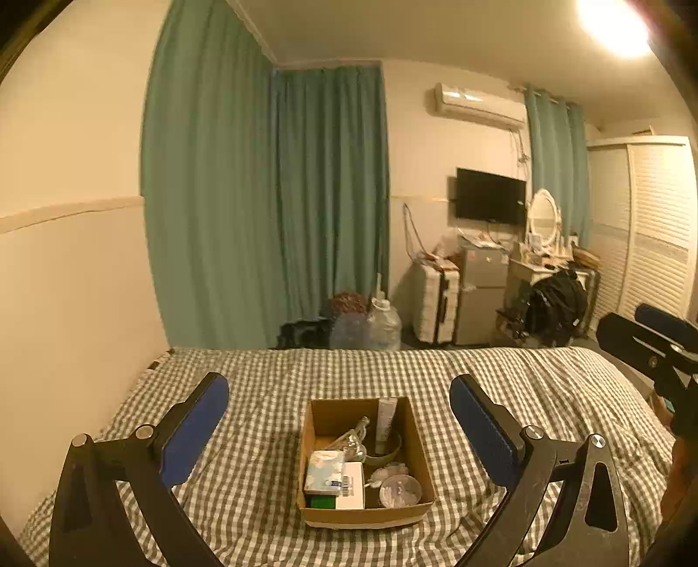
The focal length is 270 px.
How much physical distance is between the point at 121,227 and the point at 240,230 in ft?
3.144

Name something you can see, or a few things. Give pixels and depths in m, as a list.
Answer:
- cardboard box (365,510): 0.258 m

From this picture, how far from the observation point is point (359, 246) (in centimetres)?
233.7

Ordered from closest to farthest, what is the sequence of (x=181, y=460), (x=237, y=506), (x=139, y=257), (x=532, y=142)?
(x=181, y=460), (x=237, y=506), (x=139, y=257), (x=532, y=142)

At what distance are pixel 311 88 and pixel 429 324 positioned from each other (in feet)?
7.462

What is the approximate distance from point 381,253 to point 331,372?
1773 mm

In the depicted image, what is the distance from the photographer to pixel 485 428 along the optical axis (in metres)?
0.073

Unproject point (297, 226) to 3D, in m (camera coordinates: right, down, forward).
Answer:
(-0.360, -0.619, 2.267)

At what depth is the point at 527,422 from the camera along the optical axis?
0.425 meters

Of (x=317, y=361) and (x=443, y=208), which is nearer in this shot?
(x=317, y=361)

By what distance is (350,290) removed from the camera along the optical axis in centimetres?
248.7

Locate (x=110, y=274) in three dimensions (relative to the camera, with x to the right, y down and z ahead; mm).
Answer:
(-574, -56, 492)

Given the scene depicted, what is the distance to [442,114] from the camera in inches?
71.08

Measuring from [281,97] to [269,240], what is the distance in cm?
135.0

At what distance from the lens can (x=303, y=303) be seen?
2.494 m

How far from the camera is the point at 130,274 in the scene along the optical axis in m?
0.579

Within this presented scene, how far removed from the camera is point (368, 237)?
2.289 m

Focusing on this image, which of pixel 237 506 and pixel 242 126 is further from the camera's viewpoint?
pixel 242 126
